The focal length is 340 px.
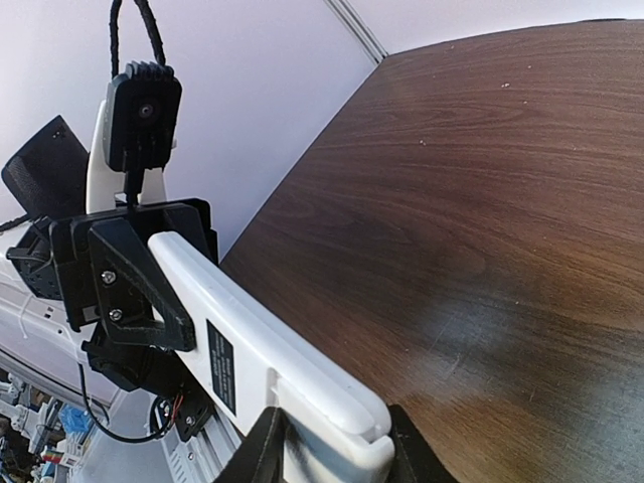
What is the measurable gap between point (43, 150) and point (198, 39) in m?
0.489

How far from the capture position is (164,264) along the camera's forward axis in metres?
0.128

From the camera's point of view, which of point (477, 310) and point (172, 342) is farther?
point (477, 310)

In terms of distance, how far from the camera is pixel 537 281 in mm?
221

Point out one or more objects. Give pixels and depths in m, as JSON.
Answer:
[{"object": "remote", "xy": [252, 337], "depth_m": 0.091}, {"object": "dark label", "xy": [221, 367], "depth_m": 0.107}]

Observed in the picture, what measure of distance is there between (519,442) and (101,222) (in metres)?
0.269

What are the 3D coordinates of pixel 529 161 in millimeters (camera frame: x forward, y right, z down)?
(286, 197, -76)

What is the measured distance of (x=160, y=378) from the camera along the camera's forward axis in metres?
0.389

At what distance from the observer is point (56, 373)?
499mm

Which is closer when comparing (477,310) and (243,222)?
(477,310)

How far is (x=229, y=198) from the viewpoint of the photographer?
641 mm

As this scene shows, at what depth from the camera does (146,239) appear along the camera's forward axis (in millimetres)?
160

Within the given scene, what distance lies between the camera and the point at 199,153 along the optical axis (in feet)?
1.937

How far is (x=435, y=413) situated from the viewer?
216mm

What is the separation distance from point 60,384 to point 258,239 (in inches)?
20.29

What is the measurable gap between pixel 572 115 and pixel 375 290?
0.279m

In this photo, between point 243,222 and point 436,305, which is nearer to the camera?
point 436,305

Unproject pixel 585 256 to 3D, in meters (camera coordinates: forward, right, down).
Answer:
(0.203, 0.192, 0.012)
